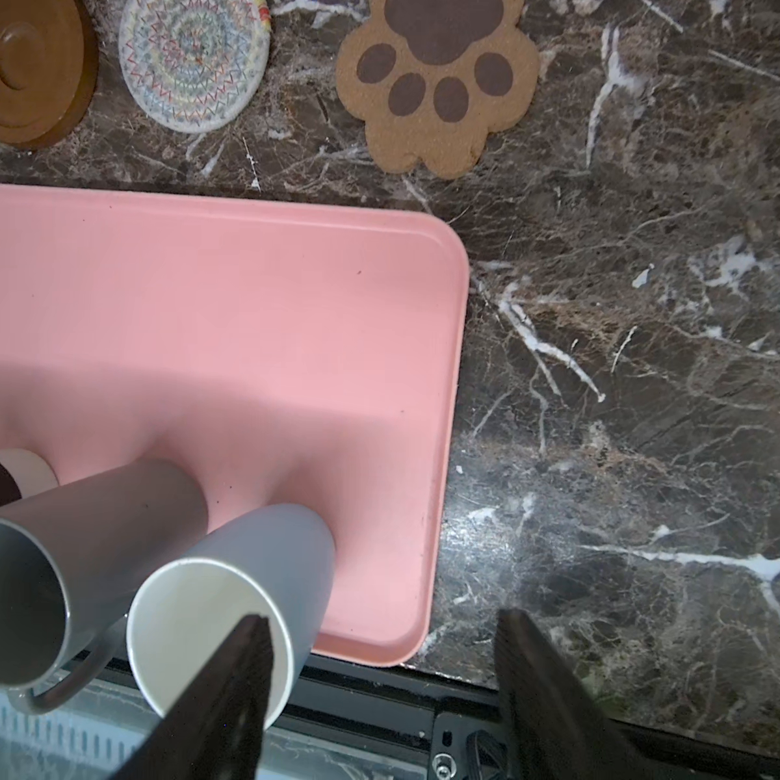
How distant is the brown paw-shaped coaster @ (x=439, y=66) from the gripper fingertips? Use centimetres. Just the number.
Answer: 27.8
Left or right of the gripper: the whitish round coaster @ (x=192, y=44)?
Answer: left
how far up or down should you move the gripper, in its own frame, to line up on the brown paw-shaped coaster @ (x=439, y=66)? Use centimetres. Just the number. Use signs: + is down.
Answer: -13.0
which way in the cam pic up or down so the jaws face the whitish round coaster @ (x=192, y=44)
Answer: up
